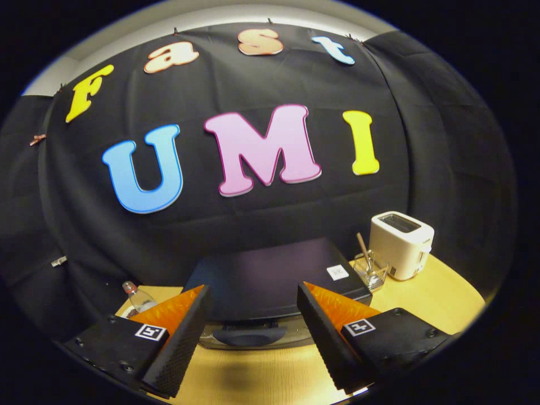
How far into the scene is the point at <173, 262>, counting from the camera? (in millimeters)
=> The camera is 595 mm from the point at <173, 262>.
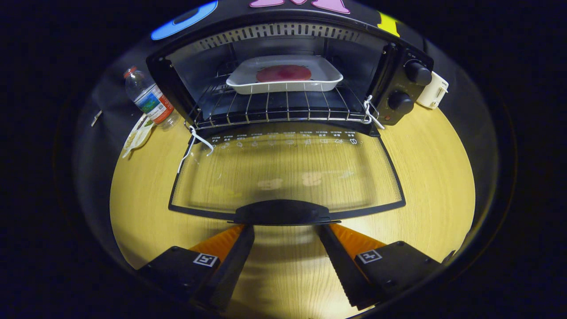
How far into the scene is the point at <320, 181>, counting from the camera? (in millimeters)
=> The camera is 161 mm from the point at <320, 181>.
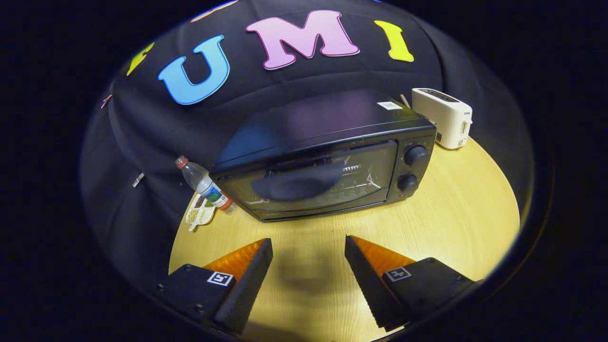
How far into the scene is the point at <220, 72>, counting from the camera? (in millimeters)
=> The camera is 401 mm from the point at <220, 72>.
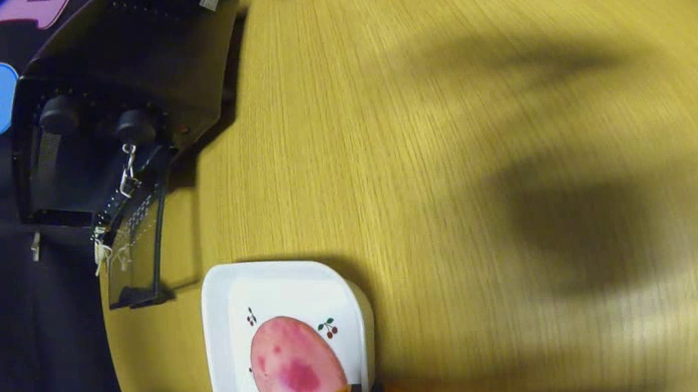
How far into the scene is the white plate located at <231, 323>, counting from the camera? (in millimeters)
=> The camera is 205 mm from the white plate located at <231, 323>.
